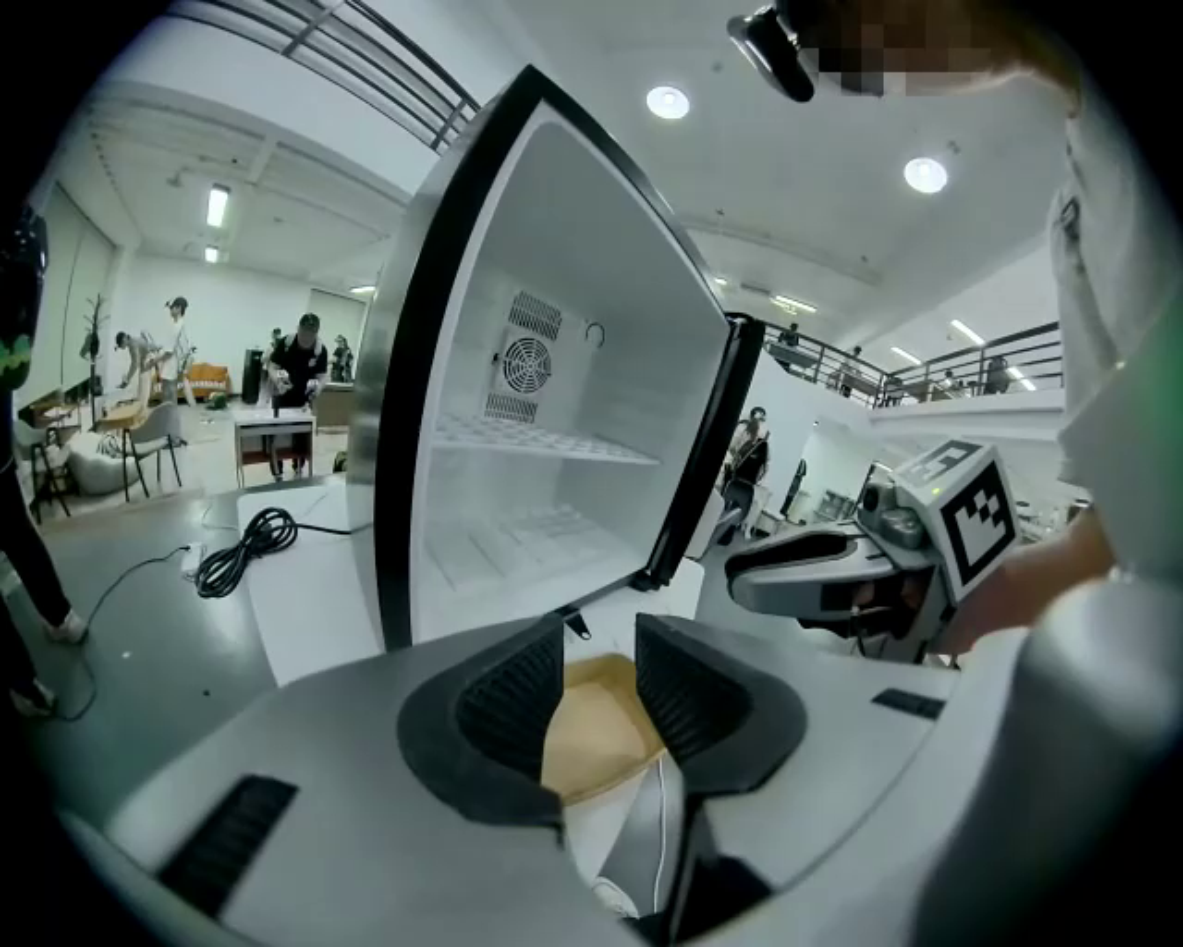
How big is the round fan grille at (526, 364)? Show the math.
Physical span: about 7.7 cm
Endpoints: (526, 339), (526, 393)
Apparent span = 393 - 339 = 54 px
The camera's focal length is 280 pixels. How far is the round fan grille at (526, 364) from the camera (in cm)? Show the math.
Distance from the camera = focal length * physical span / apparent span = 280 * 7.7 / 54 = 39.9 cm
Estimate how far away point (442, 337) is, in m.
0.12
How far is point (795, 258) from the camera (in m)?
3.60
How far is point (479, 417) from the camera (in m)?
0.36
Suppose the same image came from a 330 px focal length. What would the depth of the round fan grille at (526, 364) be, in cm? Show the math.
Distance from the camera = focal length * physical span / apparent span = 330 * 7.7 / 54 = 47.1 cm
